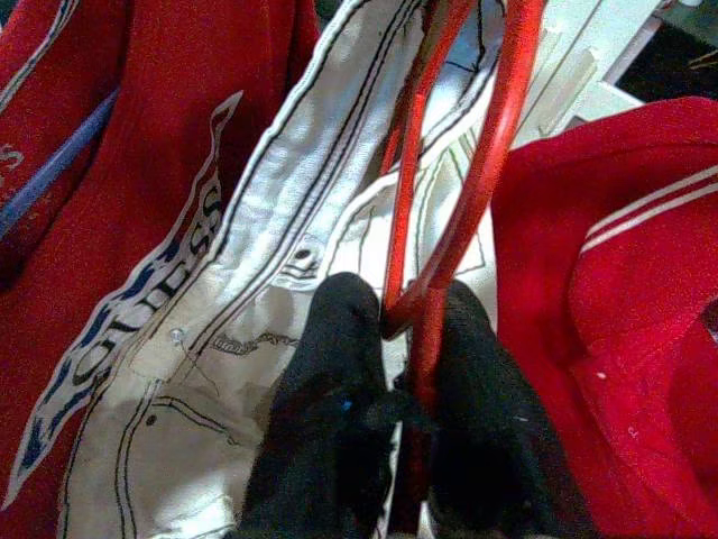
closer one? point [166, 264] / point [453, 432]
=> point [453, 432]
Which lies at a shorter distance from the camera: point [57, 279] or point [120, 439]?
=> point [57, 279]
depth from camera for point [138, 58]
Measure in m.
=> 0.159
